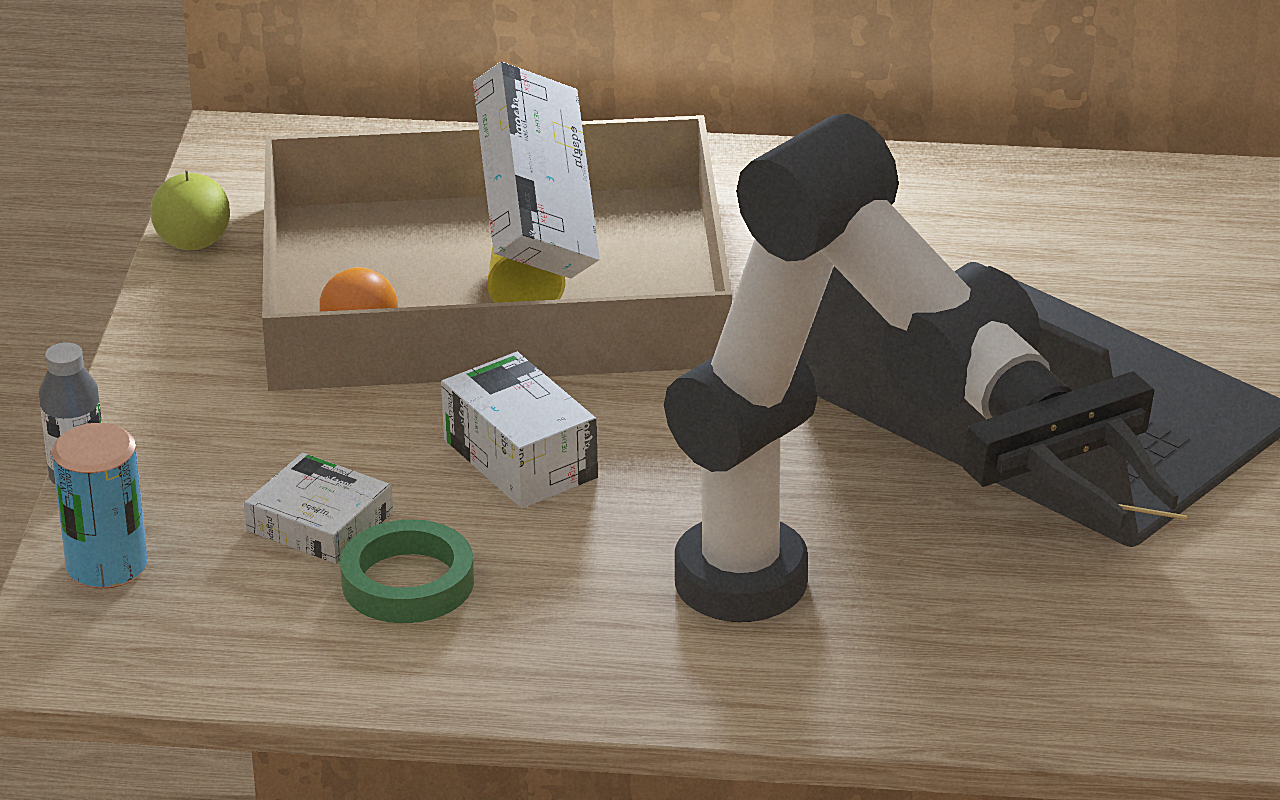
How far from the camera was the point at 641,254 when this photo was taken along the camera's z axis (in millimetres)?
3623

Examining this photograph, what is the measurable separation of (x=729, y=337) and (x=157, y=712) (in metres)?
0.528

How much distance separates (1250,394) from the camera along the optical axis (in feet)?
11.187

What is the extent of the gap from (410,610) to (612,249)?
1.847 ft

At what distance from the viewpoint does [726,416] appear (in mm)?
3070

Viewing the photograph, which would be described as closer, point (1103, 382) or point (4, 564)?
point (1103, 382)

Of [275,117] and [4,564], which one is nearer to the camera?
[275,117]

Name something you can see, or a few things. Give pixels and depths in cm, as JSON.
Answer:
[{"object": "can", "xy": [100, 505], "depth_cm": 318.1}]

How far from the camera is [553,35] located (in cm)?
381.1

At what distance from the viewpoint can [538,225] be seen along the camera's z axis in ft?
11.336

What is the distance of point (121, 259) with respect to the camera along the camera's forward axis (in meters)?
5.325

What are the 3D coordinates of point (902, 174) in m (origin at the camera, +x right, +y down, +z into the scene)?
(0.243, -0.209, 3.734)

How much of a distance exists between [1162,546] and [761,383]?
0.405m

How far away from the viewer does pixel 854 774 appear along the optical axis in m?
3.052

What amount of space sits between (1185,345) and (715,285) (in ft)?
1.362

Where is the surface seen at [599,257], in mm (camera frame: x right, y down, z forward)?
(-35, -124, 3493)

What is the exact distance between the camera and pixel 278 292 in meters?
3.581

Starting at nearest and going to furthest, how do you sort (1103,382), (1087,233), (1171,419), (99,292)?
1. (1103,382)
2. (1171,419)
3. (1087,233)
4. (99,292)
